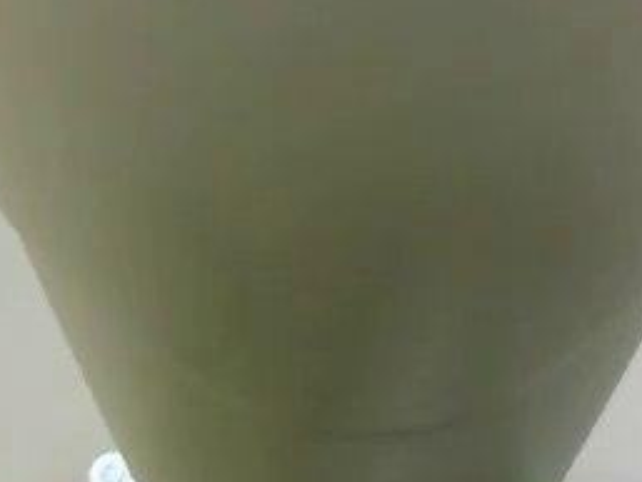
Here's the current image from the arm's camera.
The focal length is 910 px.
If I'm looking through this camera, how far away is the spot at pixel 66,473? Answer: 190 millimetres
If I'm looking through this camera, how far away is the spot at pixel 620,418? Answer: 200 millimetres
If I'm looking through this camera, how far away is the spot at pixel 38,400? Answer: 203 millimetres
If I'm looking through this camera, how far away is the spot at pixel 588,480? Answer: 190 millimetres
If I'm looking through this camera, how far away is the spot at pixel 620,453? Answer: 194 millimetres
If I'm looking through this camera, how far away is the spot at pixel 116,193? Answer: 69 millimetres
